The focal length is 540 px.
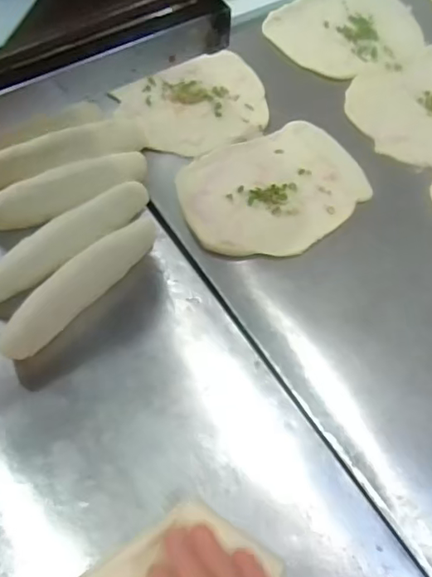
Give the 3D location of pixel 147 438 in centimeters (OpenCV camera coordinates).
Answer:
(-5.1, 11.1, 39.7)

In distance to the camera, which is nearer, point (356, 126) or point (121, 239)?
point (121, 239)

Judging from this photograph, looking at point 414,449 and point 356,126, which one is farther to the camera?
point 356,126

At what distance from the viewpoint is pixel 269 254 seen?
1.551 feet

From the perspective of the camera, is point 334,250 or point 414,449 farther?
point 334,250

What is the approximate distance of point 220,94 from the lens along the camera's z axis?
0.558 metres

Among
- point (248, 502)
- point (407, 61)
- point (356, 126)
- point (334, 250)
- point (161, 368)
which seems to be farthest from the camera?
point (407, 61)

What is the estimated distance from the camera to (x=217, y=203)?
1.600ft

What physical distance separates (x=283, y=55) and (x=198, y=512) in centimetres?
49.3

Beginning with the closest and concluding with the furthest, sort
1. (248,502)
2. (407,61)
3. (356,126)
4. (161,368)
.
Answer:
1. (248,502)
2. (161,368)
3. (356,126)
4. (407,61)

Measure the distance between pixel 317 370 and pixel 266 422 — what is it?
6.0cm

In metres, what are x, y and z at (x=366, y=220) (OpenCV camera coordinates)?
(0.140, -0.062, 0.501)

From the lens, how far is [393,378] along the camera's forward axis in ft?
1.402

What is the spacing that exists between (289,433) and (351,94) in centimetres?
37.2

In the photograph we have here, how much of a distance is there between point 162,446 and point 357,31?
510 millimetres

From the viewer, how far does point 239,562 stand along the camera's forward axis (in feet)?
1.074

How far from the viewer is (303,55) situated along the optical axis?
615 mm

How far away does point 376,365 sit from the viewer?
434mm

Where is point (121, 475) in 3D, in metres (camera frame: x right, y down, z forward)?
(-0.069, 0.136, 0.388)

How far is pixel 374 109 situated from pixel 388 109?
0.048ft

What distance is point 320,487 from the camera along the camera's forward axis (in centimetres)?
38.5

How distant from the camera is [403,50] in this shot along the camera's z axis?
0.625 meters

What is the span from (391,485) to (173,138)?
35.8 cm
